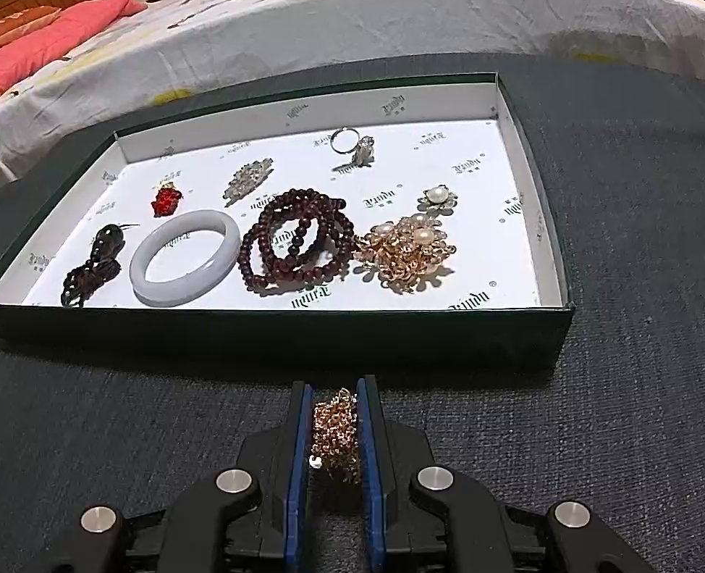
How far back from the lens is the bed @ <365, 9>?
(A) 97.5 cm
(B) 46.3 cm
(B)
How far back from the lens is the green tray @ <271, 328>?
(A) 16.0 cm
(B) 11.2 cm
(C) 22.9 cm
(A)
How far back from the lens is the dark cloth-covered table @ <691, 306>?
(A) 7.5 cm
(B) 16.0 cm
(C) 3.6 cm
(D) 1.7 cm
(B)
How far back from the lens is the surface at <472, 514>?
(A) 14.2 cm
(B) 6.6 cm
(B)
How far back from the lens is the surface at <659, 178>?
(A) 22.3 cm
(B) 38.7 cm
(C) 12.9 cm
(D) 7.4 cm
(A)
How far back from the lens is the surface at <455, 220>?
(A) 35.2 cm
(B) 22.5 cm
(B)
